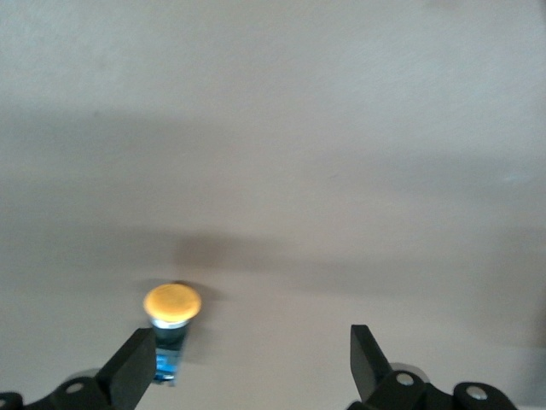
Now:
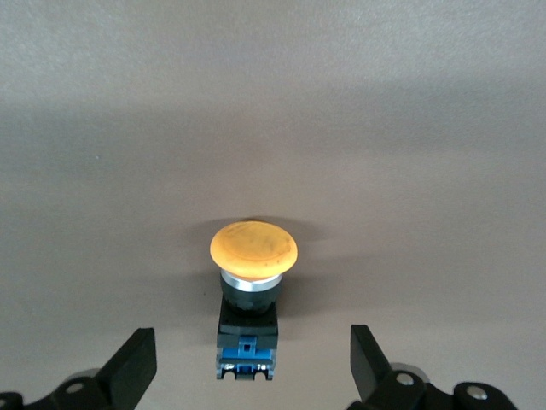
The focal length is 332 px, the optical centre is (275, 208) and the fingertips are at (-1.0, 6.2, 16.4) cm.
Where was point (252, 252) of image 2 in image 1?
[170, 306]
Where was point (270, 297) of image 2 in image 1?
[178, 333]
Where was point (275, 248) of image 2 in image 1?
[185, 304]
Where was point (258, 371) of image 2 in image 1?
[163, 379]
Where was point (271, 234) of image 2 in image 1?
[186, 295]
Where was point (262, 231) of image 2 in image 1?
[180, 292]
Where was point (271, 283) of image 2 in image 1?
[181, 324]
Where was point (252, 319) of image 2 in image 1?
[165, 345]
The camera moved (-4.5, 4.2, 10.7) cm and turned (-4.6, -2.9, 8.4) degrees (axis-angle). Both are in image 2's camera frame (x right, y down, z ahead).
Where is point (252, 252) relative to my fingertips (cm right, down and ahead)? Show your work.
Match in image 1: (170, 306)
Lens distortion: small
Corrected for the turn = (170, 306) rotated by (4.6, 2.9, -8.4) degrees = (203, 289)
Parallax in x = 203 - 252 = -49 px
Pixels from centre = 203 - 275 = -72 px
Depth = (focal length × move right - pixels from centre × move ahead) / parallax = (332 × (-4.5) - (-72) × 10.7) / (-49) = (-1494 - (-770.4)) / (-49) = -723.6 / (-49) = 14.8 cm
Right of the camera = (x - centre x) × depth / focal length = (252 - 275) × 14.8 / 332 = -1.0 cm
Down from the camera = (y - centre y) × depth / focal length = (252 - 208) × 14.8 / 332 = 2.0 cm
Offset = (right, down, depth) - fingertips = (-1.0, 2.0, 14.8) - (-1.0, 6.2, 16.4) = (0.0, -4.2, -1.6) cm
Between the fingers? no
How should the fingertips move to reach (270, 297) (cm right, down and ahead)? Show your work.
Match in image 1: (178, 333)
Lens distortion: small
Corrected for the turn = (178, 333) rotated by (4.6, 2.9, -8.4) degrees = (215, 313)
Parallax in x = 215 - 270 = -55 px
Pixels from centre = 215 - 275 = -60 px
Depth = (focal length × move right - pixels from centre × move ahead) / parallax = (332 × (-4.5) - (-60) × 10.7) / (-55) = (-1494 - (-642)) / (-55) = -852 / (-55) = 15.5 cm
Right of the camera = (x - centre x) × depth / focal length = (270 - 275) × 15.5 / 332 = -0.2 cm
Down from the camera = (y - centre y) × depth / focal length = (297 - 208) × 15.5 / 332 = 4.2 cm
Offset = (right, down, depth) - fingertips = (-0.2, 4.2, 15.5) - (-1.0, 6.2, 16.4) = (0.8, -2.0, -0.9) cm
Between the fingers? no
